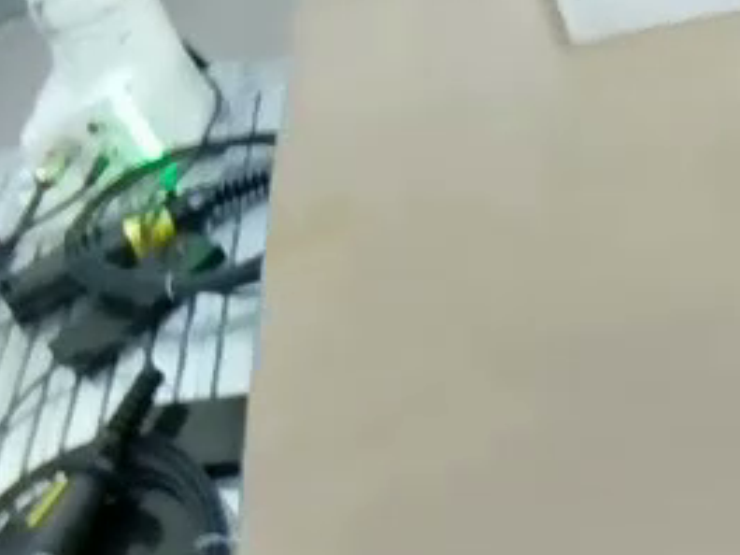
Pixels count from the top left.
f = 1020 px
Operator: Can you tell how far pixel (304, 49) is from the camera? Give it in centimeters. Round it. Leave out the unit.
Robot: 72
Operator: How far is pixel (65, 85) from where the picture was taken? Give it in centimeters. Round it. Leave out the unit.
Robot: 90
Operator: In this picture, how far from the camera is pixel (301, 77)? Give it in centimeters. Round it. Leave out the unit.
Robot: 69
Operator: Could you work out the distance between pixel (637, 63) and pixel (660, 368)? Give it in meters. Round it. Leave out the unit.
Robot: 0.25
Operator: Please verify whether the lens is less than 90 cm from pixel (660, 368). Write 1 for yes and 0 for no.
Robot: 1
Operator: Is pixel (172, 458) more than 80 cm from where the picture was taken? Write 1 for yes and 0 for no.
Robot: 0
